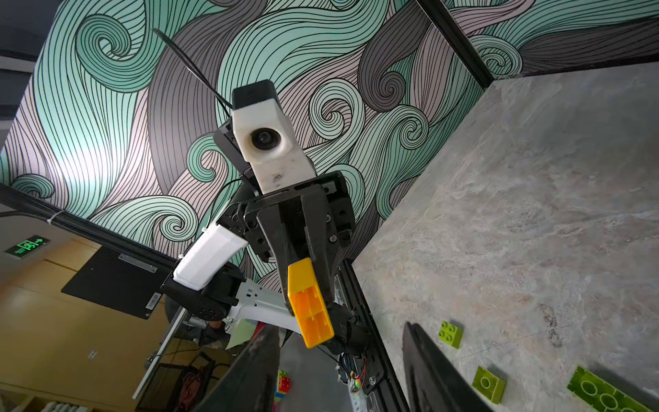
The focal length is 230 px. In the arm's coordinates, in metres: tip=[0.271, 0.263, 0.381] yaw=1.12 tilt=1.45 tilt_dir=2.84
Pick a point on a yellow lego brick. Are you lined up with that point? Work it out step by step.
Yellow lego brick: pixel (307, 304)
Spot straight below the gripper: below the picture
Gap right in the picture ≈ -0.029 m
Gap up in the picture ≈ 0.027 m
Picture right, in the arm's axes = (cos(yaw), sin(yaw)) = (cos(1.12), sin(1.12)) = (0.436, 0.900)
Picture up, in the arm's axes = (-sin(yaw), cos(yaw)) = (-0.900, 0.436)
Move = gap right × picture right + gap up × picture up = -0.029 × (0.436, 0.900) + 0.027 × (-0.900, 0.436) = (-0.037, -0.014) m
New position = tip + move = (0.271, 0.263) + (-0.037, -0.014) = (0.234, 0.249) m
Distance to move = √((-0.037)² + (-0.014)²) = 0.040 m
Lined up (within 0.02 m)? 0.040 ≥ 0.02, so no
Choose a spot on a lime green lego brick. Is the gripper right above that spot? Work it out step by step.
Lime green lego brick: pixel (488, 384)
Spot straight below the gripper: below the picture
Gap right in the picture ≈ -0.098 m
Gap up in the picture ≈ 0.078 m
Picture right, in the arm's axes = (cos(yaw), sin(yaw)) = (cos(1.12), sin(1.12)) = (0.436, 0.900)
Picture up, in the arm's axes = (-sin(yaw), cos(yaw)) = (-0.900, 0.436)
Move = gap right × picture right + gap up × picture up = -0.098 × (0.436, 0.900) + 0.078 × (-0.900, 0.436) = (-0.113, -0.054) m
New position = tip + move = (0.271, 0.263) + (-0.113, -0.054) = (0.158, 0.209) m
Distance to move = √((-0.113)² + (-0.054)²) = 0.125 m
Lined up (within 0.02 m)? 0.125 ≥ 0.02, so no
